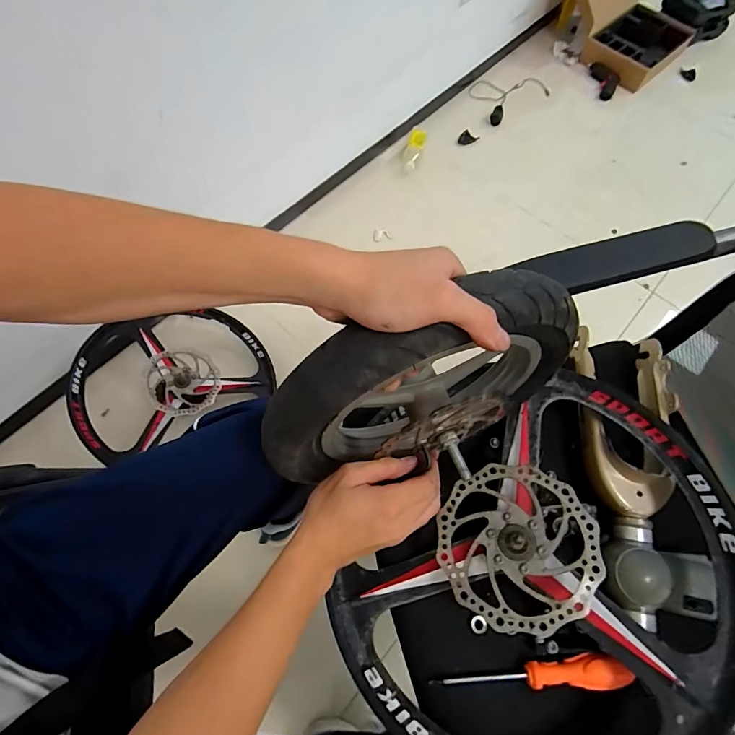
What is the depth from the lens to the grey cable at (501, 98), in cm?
151.2
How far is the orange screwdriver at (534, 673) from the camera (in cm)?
40.9
